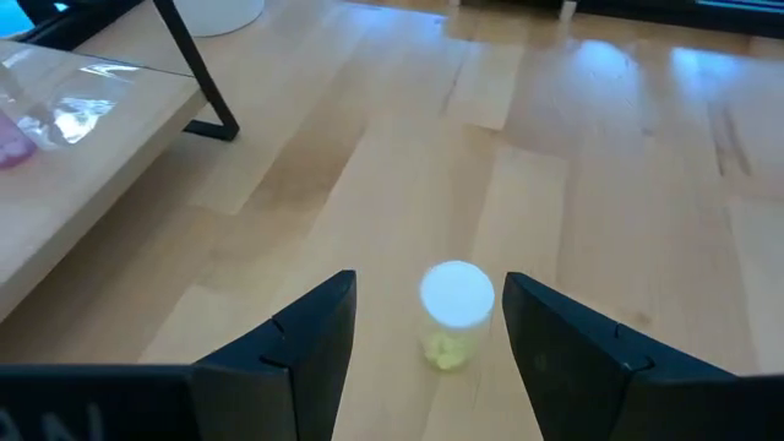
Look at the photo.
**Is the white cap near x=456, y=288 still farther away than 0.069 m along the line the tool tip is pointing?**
No.

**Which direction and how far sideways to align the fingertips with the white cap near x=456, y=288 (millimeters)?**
12 mm to the right.

